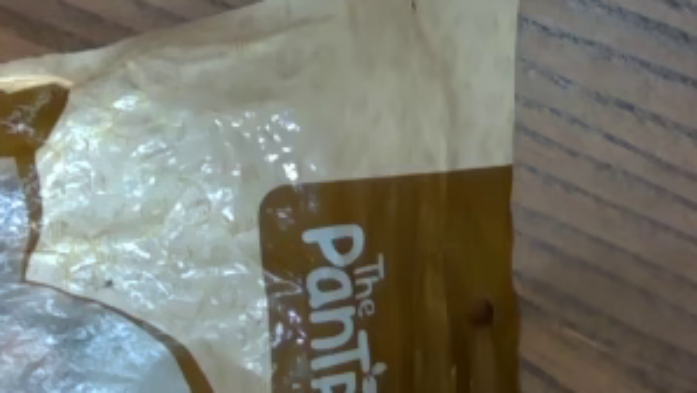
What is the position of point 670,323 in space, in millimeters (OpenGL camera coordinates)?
(77, -31, -184)

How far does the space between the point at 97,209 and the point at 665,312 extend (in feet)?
0.437

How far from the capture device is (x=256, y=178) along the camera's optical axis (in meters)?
0.151

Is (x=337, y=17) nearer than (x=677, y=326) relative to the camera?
Yes

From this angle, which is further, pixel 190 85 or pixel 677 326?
pixel 677 326

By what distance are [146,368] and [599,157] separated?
0.372 ft

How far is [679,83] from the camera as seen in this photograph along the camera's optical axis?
0.176 m

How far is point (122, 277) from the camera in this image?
0.155 meters

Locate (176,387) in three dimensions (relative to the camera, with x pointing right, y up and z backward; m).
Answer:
(-0.036, -0.040, -0.159)

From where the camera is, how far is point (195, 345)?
0.157m

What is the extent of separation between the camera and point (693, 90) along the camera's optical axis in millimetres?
176

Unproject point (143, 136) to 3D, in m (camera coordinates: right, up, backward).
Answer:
(-0.041, 0.012, -0.152)

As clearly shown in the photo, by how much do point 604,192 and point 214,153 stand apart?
92mm

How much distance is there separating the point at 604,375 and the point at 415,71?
0.291ft

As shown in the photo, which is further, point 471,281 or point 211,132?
point 471,281

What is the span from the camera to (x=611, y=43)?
0.577 ft

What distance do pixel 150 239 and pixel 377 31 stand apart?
64mm

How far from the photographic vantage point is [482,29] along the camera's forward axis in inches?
6.80

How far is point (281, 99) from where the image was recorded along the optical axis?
0.153m

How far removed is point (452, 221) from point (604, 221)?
1.55 inches

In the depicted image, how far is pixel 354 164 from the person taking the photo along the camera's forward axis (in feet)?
0.511
